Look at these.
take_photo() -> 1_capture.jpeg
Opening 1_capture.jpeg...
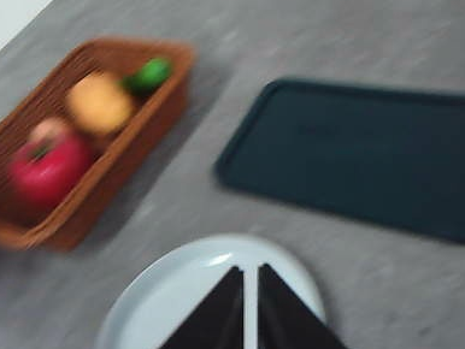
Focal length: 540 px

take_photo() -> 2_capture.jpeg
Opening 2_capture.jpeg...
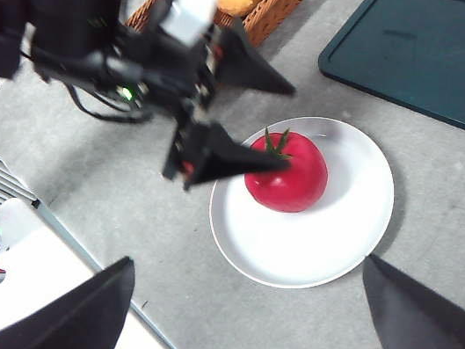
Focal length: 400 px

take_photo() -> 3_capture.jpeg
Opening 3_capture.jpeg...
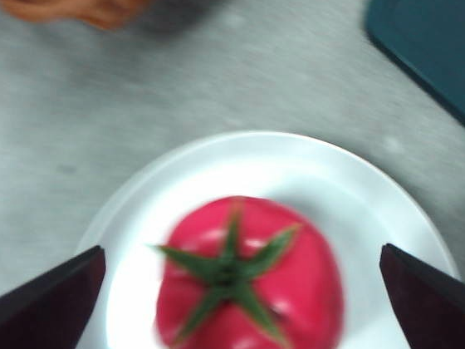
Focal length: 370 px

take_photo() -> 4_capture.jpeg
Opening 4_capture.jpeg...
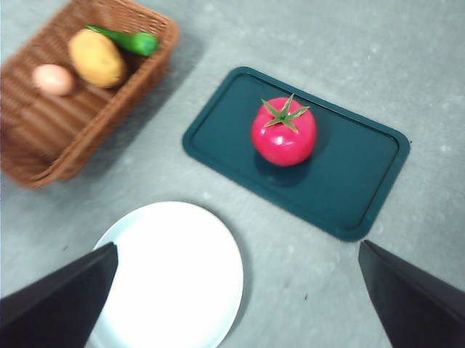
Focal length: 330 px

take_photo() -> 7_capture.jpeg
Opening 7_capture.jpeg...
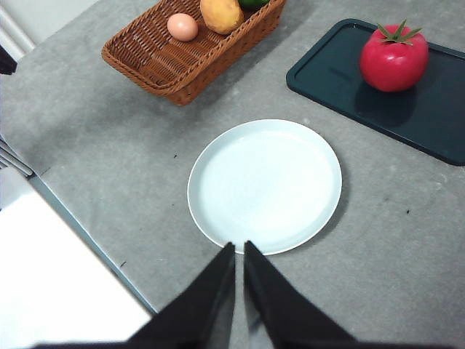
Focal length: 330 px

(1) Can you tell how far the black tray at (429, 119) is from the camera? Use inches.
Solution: Around 15.5 inches.
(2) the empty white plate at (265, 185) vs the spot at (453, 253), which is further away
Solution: I think the empty white plate at (265, 185).
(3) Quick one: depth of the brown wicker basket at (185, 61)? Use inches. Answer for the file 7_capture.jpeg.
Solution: Maybe 21.8 inches.
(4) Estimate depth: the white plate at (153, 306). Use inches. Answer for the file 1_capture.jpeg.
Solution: 18.7 inches.
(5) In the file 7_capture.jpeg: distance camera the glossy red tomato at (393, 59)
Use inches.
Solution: It's roughly 14.8 inches from the lens.
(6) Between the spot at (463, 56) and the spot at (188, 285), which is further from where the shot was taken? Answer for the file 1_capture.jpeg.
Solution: the spot at (463, 56)
